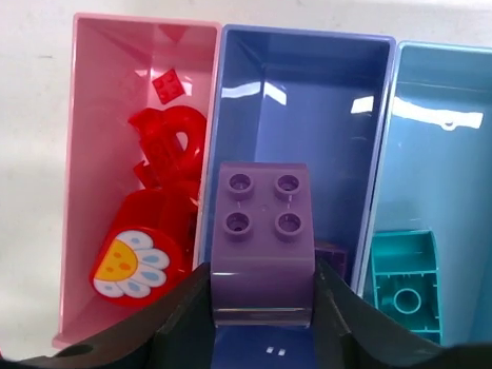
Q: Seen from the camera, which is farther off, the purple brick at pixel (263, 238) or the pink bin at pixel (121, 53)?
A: The pink bin.
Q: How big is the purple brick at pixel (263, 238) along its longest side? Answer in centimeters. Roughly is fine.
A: 6cm.
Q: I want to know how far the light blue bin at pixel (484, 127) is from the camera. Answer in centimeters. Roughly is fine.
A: 23cm.
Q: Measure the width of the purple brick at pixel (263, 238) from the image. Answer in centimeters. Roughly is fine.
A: 3cm.
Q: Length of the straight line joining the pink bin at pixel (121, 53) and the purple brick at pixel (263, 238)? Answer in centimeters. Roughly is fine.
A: 15cm.
